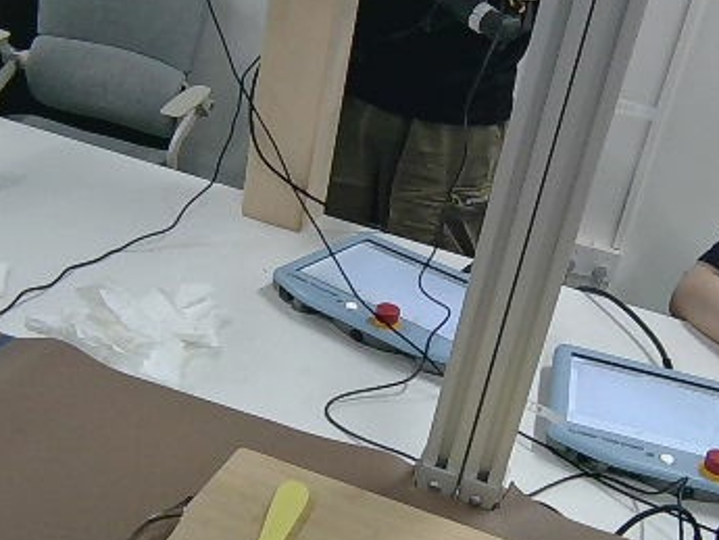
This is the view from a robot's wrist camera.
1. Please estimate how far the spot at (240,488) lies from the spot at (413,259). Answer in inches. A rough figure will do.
About 27 inches
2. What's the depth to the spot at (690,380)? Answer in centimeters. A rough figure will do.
About 112 centimeters
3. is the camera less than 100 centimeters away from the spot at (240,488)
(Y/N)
Y
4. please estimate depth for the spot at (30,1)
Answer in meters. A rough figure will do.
About 2.67 meters
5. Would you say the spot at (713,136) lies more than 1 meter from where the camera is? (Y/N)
Y
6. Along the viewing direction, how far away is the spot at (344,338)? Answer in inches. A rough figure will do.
About 45 inches
